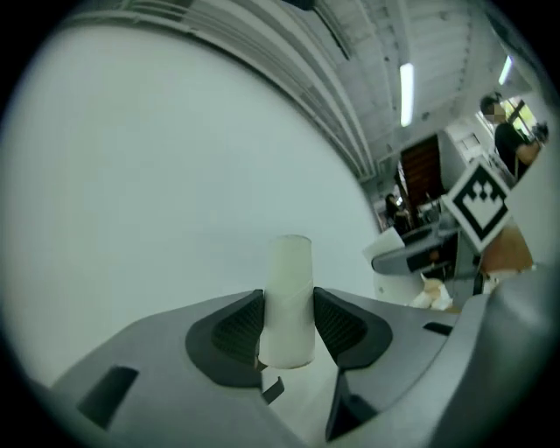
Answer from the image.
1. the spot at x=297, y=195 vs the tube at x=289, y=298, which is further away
The spot at x=297, y=195.
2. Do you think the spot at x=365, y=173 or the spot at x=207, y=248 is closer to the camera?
The spot at x=207, y=248.
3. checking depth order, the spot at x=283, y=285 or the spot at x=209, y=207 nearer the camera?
The spot at x=283, y=285.
